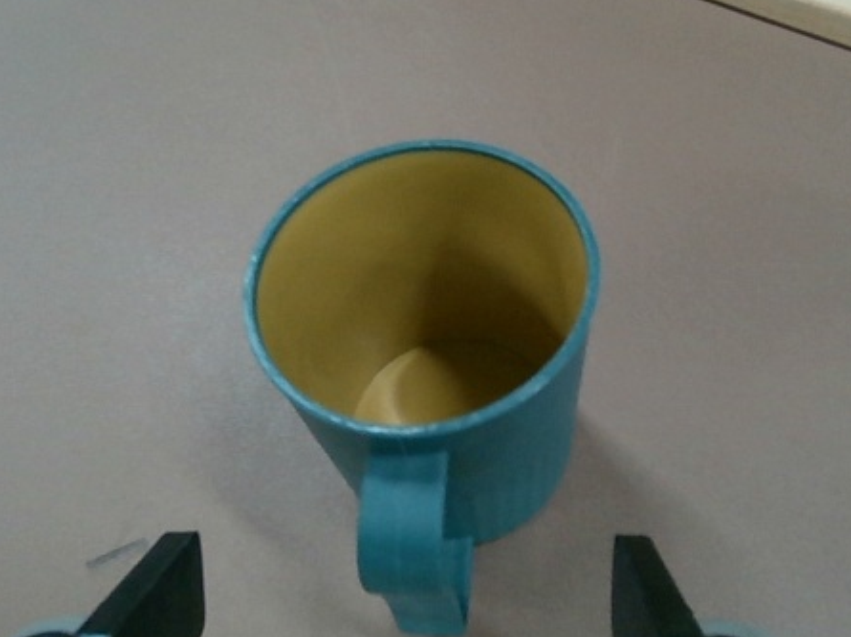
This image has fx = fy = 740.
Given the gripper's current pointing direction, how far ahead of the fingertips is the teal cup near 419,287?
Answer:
Around 8.1 centimetres to go.
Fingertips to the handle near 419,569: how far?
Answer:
Estimated at 1.4 centimetres.
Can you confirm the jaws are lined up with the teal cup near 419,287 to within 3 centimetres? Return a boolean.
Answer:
False
